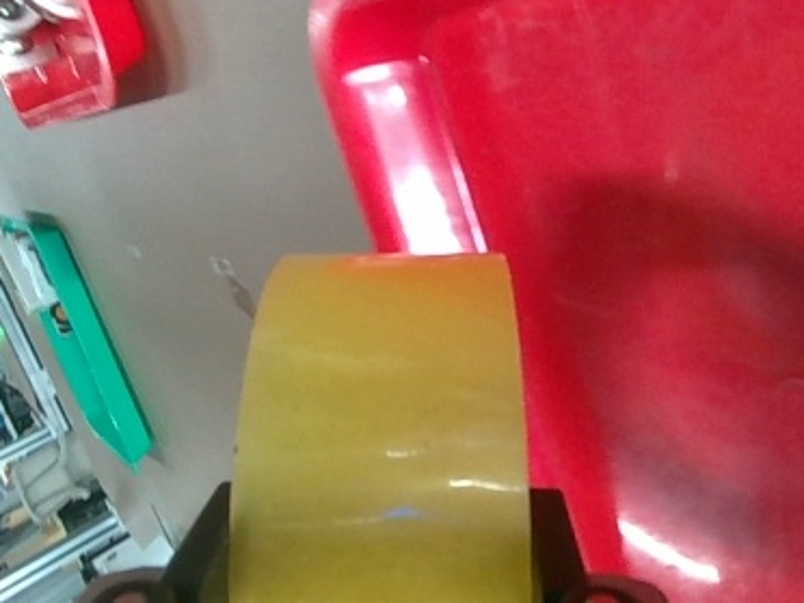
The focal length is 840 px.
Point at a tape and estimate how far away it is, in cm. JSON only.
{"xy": [381, 528], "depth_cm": 12.4}
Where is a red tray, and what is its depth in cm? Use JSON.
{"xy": [770, 68], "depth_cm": 17.6}
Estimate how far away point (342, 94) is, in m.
0.261
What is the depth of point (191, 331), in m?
0.654
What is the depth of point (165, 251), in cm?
61.7
